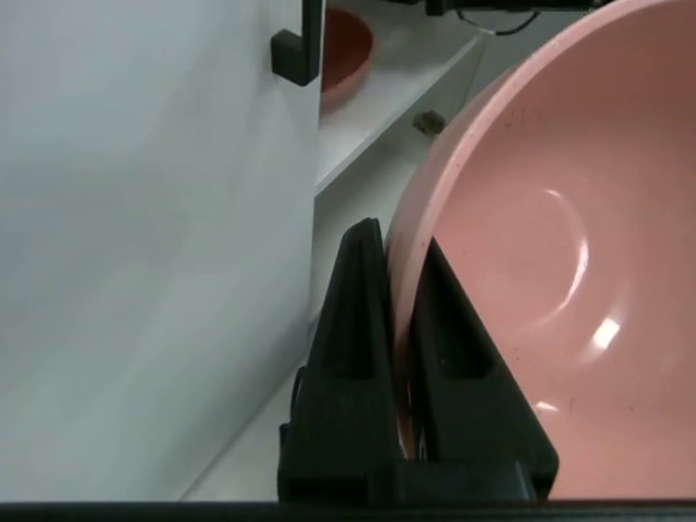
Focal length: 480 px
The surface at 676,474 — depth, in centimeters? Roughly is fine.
I'd say 15 cm.
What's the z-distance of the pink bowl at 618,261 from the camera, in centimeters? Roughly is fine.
Somewhere near 17 cm.
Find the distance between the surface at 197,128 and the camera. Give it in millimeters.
It's about 214 mm away.
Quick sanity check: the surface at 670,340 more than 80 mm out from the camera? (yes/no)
Yes.
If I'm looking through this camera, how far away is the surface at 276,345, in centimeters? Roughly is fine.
Estimated at 47 cm.
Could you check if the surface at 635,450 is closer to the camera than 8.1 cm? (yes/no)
No.
